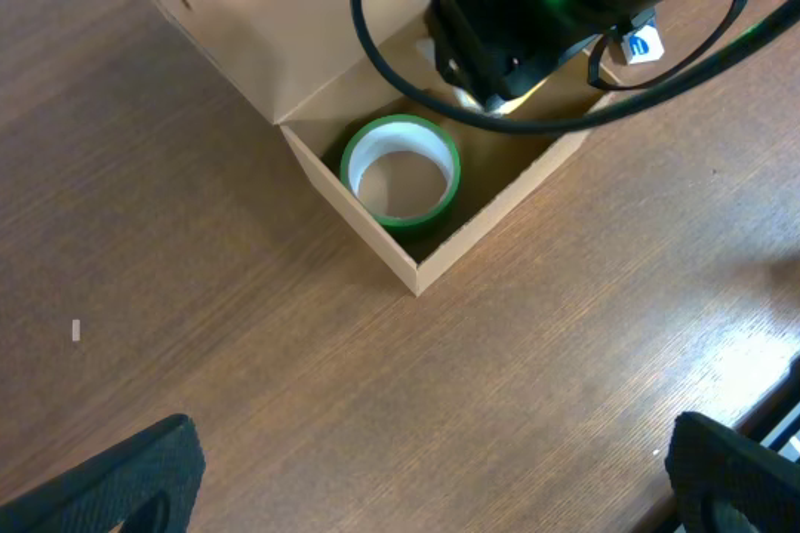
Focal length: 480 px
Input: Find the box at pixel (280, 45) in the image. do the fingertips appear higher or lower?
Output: lower
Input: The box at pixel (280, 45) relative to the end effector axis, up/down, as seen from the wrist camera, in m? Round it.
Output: 0.06 up
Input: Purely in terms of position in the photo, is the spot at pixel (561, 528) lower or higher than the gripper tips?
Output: lower
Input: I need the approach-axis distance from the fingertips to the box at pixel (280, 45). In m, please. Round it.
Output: 0.30
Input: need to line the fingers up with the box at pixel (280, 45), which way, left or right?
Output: left
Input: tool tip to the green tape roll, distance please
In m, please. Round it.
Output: 0.33
